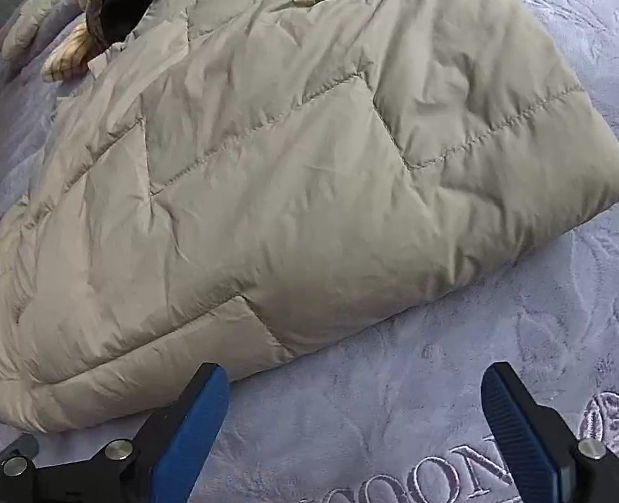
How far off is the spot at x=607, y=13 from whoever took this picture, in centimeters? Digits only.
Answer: 16
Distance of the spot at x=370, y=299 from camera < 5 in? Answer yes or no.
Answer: no
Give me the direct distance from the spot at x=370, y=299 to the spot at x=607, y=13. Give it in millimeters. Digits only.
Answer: 228
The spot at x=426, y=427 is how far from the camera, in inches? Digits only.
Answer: 7
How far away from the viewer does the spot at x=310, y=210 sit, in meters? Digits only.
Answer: 0.15
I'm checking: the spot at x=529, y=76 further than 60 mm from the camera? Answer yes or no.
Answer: yes
